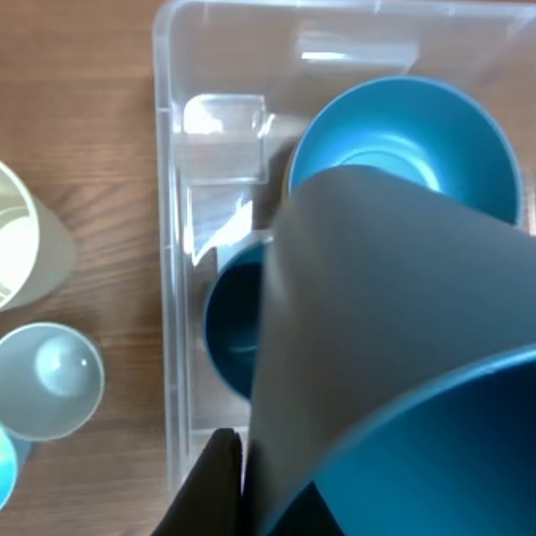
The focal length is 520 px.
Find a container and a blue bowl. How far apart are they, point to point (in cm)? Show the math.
Container: at (260, 53), depth: about 36.4 cm
Blue bowl: at (402, 126), depth: about 40.0 cm
Offset across the image: about 11.8 cm
Depth offset = 40.0 - 36.4 = 3.6 cm
Total distance = sqrt(offset across the image^2 + depth offset^2) = sqrt(11.8^2 + 3.6^2) = 12.3 cm
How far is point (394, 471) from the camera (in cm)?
14.5
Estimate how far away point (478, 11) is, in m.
0.328
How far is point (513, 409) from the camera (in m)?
0.152
